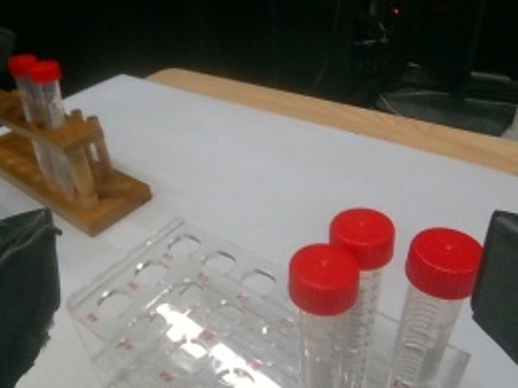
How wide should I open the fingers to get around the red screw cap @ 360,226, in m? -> It's about 0.021 metres across.
